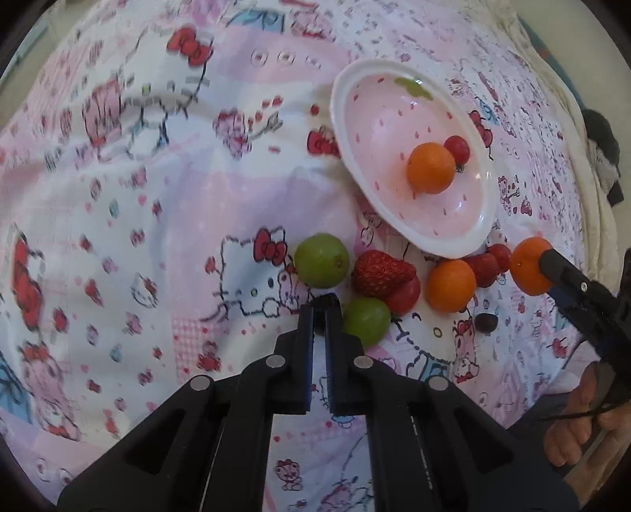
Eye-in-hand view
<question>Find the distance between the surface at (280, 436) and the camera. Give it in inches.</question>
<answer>Roughly 4.3 inches.</answer>
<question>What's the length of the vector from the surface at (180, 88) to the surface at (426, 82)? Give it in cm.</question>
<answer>Best guess: 23.6 centimetres.</answer>
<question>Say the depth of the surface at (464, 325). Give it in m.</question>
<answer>Maybe 0.183 metres.</answer>
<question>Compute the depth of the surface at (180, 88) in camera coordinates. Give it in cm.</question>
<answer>That's 11.9 centimetres.</answer>
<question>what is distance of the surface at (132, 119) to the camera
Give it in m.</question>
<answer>The surface at (132, 119) sits about 0.112 metres away.</answer>
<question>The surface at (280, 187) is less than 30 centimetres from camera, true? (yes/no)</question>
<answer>yes</answer>
